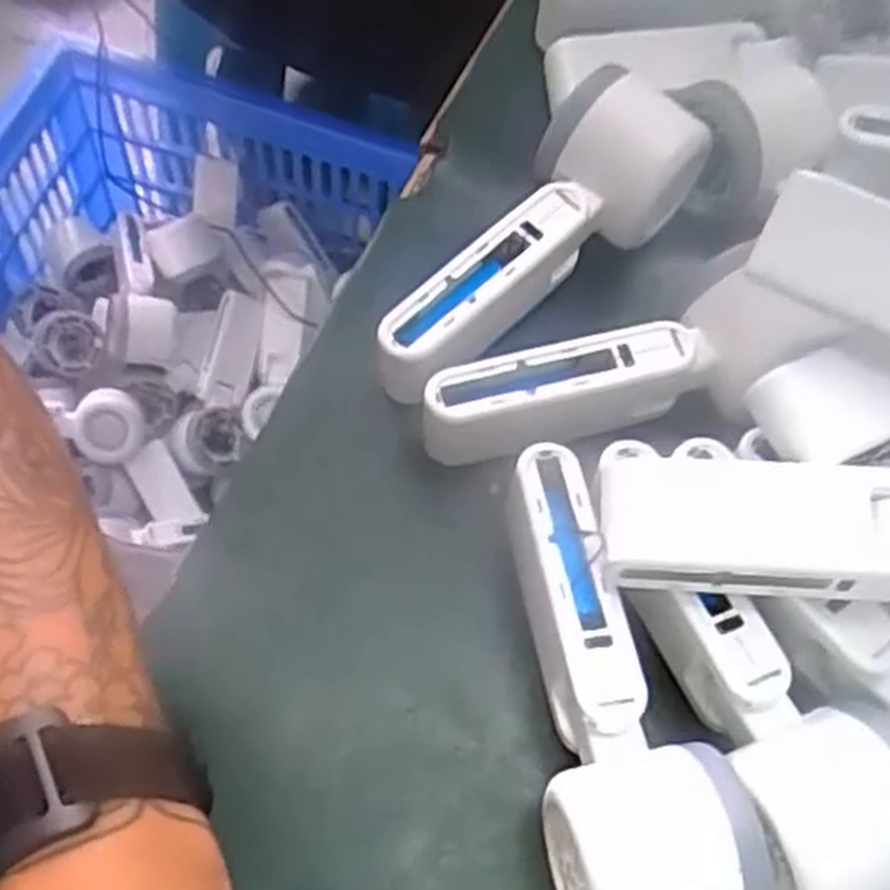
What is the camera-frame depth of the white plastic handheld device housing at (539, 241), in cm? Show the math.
Edges: (667, 94), (405, 405)
Actual size across the line of sight ≈ 16.0 cm
Size in pixels = √((667 - 405)² + (405 - 94)²) = 407 px
Focal length ≈ 1010 px
Depth = focal length × actual size / size in pixels = 1010 × 16.0 / 407 = 39.7 cm
